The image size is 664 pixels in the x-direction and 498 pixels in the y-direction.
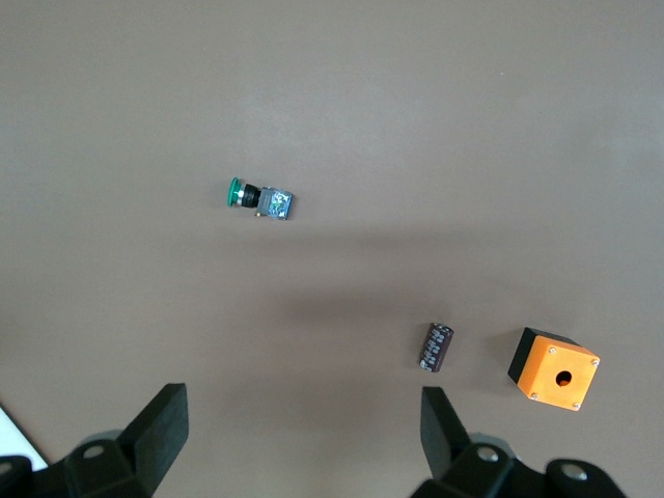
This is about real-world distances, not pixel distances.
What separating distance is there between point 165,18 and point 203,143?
153mm

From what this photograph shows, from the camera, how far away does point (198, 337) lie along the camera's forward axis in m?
0.560

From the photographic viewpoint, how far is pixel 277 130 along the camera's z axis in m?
0.509

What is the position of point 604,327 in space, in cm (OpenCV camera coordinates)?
(38.3, 10.9, 56.5)

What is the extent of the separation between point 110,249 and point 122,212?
0.179 feet

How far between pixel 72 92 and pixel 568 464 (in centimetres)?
60.8

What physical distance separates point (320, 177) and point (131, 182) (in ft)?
0.805

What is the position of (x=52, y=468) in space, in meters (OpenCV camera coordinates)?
(-0.075, 0.058, 0.106)

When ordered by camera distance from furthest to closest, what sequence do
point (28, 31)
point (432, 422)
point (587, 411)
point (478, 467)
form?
point (587, 411) → point (28, 31) → point (432, 422) → point (478, 467)

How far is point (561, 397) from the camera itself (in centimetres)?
51.8

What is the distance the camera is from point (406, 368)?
57.3 centimetres

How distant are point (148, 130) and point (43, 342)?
33.6 cm

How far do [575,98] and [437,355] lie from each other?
37.6 centimetres

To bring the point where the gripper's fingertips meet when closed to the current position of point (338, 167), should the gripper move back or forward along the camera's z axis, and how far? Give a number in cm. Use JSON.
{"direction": "forward", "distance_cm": 35.5}

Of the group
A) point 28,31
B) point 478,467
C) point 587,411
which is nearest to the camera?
point 478,467

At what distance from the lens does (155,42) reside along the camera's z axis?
0.487 metres

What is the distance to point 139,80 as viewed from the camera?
0.495m

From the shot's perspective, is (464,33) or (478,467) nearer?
(478,467)

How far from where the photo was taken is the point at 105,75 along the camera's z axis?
1.618 ft

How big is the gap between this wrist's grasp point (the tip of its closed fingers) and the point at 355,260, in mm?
383

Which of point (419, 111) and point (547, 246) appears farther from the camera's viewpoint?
point (547, 246)

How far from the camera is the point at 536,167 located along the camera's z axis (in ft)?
1.709

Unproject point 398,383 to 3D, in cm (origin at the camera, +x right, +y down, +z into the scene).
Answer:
(9.2, 19.1, 57.7)

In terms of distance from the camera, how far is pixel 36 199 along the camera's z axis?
521 mm

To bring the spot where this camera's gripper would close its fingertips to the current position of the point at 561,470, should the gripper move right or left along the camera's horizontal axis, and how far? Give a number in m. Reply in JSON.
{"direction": "right", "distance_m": 0.066}

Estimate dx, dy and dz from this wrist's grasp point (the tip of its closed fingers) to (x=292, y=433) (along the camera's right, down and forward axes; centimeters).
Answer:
(-5.2, 21.0, 42.6)

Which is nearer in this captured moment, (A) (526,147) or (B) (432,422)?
(B) (432,422)
